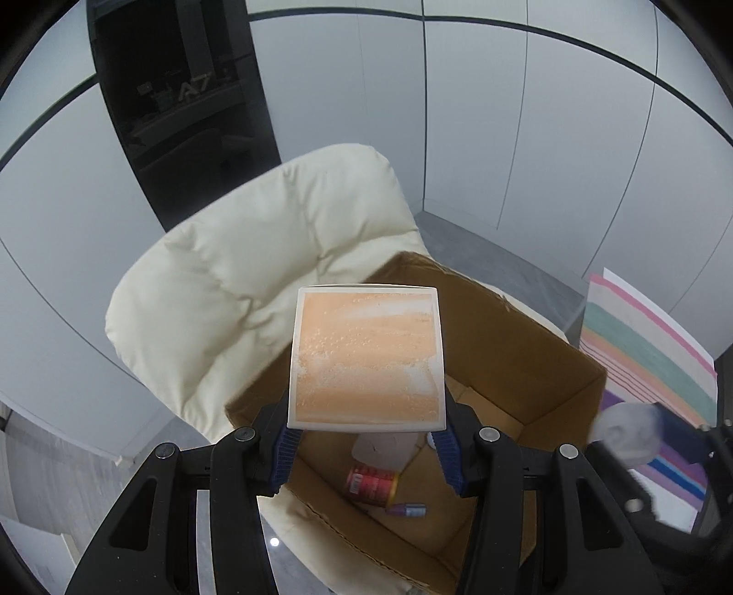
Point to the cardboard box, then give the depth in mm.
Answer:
(511,347), 311 mm

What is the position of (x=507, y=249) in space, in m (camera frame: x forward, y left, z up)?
(1.210, -0.685, 0.291)

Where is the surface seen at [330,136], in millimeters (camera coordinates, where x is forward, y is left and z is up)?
(772, 107, 556)

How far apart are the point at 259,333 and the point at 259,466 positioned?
14.25 inches

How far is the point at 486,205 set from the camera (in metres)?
1.139

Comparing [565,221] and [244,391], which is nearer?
[244,391]

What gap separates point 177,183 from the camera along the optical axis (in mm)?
523

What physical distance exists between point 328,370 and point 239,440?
0.123 feet

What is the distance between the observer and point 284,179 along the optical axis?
0.366 metres

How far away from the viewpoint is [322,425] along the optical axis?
8.4 cm

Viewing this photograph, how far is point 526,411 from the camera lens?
1.184 feet

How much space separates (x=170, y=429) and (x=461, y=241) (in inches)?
59.17

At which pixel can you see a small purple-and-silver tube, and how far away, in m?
(407,510), 0.315 m

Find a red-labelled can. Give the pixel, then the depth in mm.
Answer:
(372, 484), 296 mm

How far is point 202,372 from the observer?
12.43 inches

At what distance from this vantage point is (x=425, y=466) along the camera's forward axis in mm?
362

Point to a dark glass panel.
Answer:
(183, 100)

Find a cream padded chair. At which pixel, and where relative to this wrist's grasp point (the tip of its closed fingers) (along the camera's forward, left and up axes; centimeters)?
(257, 293), offset (25.3, 15.4, 5.9)

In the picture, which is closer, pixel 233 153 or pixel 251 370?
pixel 251 370

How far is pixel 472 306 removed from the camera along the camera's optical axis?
1.048ft

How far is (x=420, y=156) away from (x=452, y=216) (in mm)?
348

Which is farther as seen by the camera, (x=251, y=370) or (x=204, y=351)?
(x=251, y=370)
